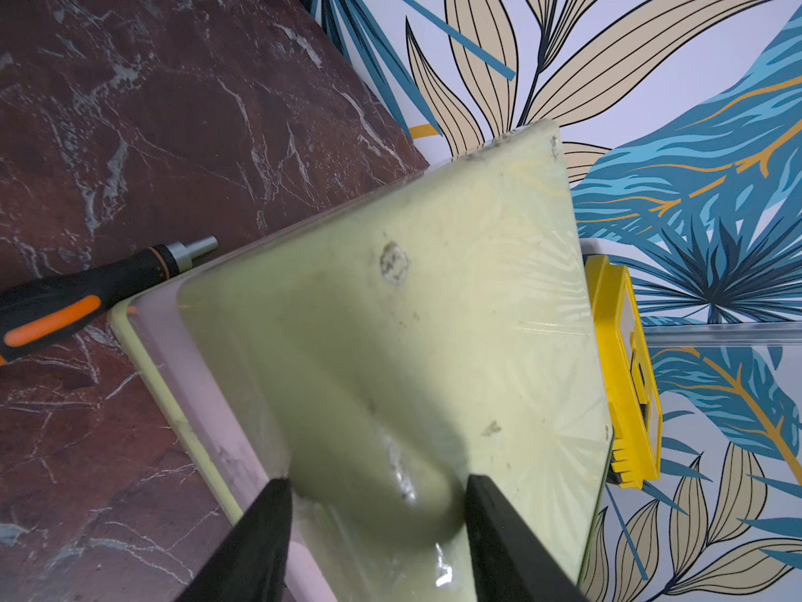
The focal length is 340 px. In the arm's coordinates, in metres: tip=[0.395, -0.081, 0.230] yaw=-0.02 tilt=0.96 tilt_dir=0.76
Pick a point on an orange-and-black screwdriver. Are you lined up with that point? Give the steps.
Orange-and-black screwdriver: at (4, 327)
Where the gripper would land if it went straight down: (377, 490)
Error right in the picture: about -0.082 m
Error up in the picture: about 0.048 m
Picture right, in the arm's axes = (cos(yaw), sin(yaw)) = (cos(-0.02), sin(-0.02)) = (1.000, -0.020)
Picture up, in the arm's axes = (-sin(yaw), cos(yaw)) = (0.020, 1.000)
Move = error right * picture right + error up * picture up = -0.082 * (1.000, -0.020) + 0.048 * (0.020, 1.000) = (-0.081, 0.050) m
New position = tip + move = (0.395, -0.081) + (-0.081, 0.050) = (0.314, -0.031) m
Distance to move = sqrt((-0.081)^2 + 0.050^2) = 0.095 m
Lined up (within 0.02 m)? 0.095 >= 0.02, so no
